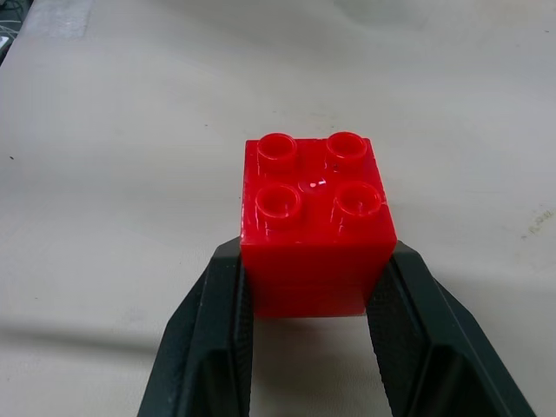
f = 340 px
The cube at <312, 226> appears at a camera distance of 70 mm.
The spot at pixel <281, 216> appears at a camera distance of 68 mm.
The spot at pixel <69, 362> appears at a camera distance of 88 mm.
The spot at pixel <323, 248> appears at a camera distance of 68 mm.
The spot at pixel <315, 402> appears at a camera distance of 82 mm.
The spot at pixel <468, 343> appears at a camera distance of 60 mm.
